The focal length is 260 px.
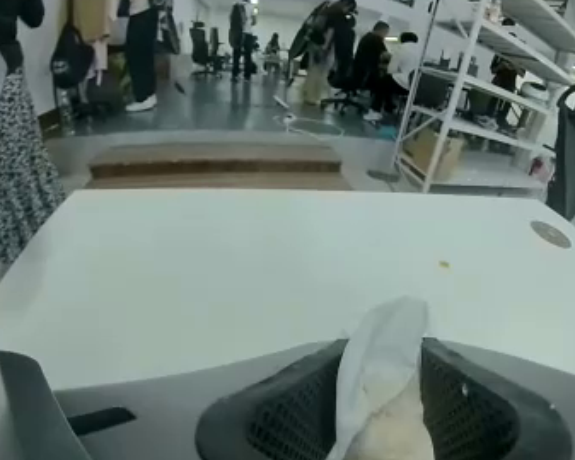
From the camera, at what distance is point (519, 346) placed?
0.345 feet

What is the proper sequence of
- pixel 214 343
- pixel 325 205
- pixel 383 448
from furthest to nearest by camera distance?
1. pixel 325 205
2. pixel 214 343
3. pixel 383 448

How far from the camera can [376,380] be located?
0.316 feet

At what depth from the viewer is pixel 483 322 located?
0.406 ft

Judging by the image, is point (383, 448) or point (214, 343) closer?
point (383, 448)

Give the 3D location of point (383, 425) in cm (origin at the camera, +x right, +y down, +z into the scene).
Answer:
(3.3, 8.1, 8.8)

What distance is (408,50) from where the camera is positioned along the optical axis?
2207 millimetres

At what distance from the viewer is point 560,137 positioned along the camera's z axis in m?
0.468

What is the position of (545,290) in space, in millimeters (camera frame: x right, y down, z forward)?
(199, 54, 136)

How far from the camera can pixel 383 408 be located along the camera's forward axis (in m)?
0.091

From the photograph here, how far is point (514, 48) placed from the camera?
124.7 centimetres

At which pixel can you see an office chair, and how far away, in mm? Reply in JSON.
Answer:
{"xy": [569, 150], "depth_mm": 481}

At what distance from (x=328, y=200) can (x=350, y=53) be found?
319.6 centimetres

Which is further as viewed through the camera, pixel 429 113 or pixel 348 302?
pixel 429 113

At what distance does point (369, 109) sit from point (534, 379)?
3.323 m

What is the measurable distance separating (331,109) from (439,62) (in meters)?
1.690

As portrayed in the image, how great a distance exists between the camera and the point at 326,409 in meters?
0.092

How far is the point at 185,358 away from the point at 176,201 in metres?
0.145

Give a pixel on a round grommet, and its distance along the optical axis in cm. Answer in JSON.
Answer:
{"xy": [553, 235], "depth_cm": 19.5}
